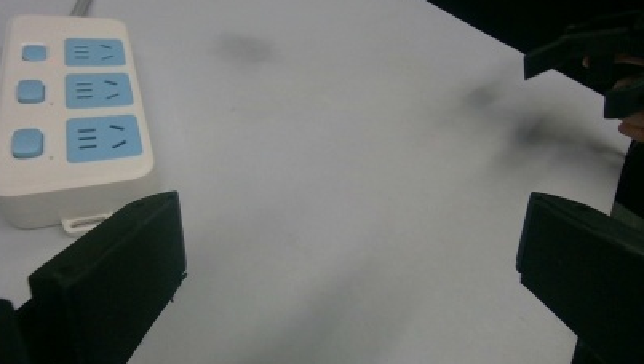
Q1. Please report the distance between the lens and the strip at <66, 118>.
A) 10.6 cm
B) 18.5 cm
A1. B

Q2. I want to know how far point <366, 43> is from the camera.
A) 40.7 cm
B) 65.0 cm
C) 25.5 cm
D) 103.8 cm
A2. A

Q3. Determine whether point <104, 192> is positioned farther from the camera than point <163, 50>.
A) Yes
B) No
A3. B

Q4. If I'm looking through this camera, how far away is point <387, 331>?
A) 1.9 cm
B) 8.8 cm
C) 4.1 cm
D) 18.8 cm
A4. D

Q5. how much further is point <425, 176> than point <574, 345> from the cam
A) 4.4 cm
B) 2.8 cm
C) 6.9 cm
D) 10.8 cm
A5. C

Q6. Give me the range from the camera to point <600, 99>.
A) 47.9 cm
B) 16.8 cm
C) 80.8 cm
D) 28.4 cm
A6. A

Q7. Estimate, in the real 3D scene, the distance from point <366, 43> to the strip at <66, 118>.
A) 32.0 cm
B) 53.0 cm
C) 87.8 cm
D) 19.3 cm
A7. A

